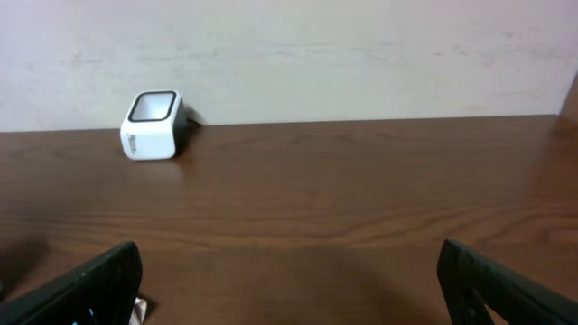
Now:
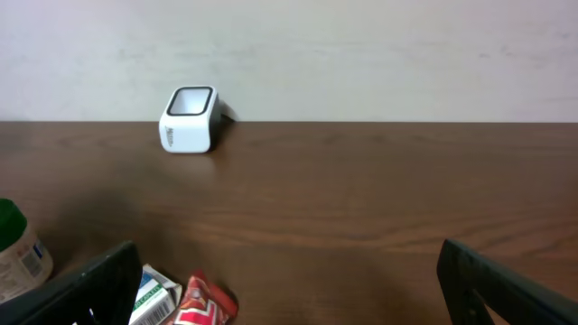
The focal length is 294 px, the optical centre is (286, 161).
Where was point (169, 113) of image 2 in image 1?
[130, 119]
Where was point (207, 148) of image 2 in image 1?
[172, 154]
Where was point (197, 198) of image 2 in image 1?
[162, 205]
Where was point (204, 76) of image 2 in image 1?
[167, 80]
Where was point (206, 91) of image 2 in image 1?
[169, 96]
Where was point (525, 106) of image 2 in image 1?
[479, 100]
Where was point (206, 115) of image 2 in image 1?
[170, 120]
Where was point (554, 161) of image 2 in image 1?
[505, 151]
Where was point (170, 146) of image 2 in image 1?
[133, 154]
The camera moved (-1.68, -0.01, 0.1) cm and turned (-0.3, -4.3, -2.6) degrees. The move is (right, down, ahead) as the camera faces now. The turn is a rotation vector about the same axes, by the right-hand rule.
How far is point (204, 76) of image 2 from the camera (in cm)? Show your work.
Same point in image 1: (167, 80)
Lens distortion: small
Corrected for the turn = (167, 80) rotated by (0.3, 4.3, 2.6) degrees = (195, 76)
Disparity in x = 195 - 204 = -9 px, too small to triangulate
Depth by eye: about 58.7 cm
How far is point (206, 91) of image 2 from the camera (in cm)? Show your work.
Same point in image 1: (169, 96)
Lens distortion: small
Corrected for the turn = (169, 96) rotated by (0.3, 4.3, 2.6) degrees = (197, 91)
Disparity in x = 197 - 206 = -9 px, too small to triangulate
Depth by eye: about 54.4 cm
